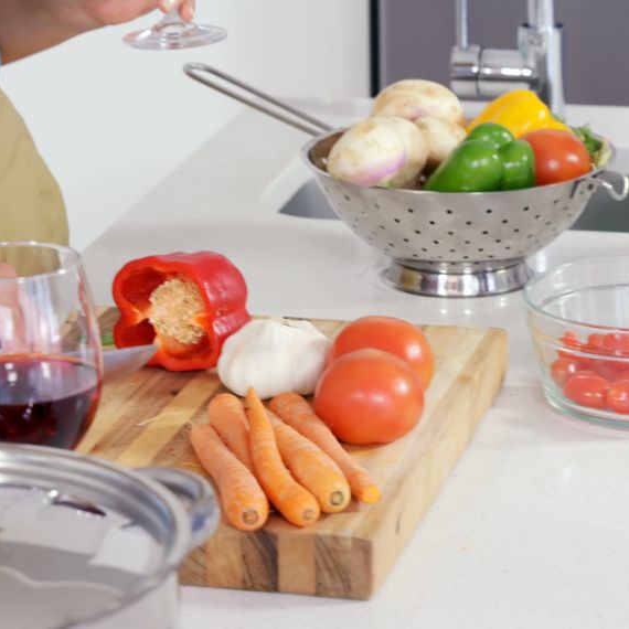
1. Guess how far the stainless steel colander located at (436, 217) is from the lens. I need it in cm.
~203.7 centimeters.
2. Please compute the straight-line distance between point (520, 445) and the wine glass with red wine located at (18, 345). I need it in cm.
~50.9 centimeters.
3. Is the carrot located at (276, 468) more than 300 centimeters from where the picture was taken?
No.
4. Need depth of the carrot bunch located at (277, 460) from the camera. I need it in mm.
~1606 millimeters.
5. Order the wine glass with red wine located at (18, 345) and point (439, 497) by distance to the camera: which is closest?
The wine glass with red wine located at (18, 345).
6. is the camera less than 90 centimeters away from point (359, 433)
No.
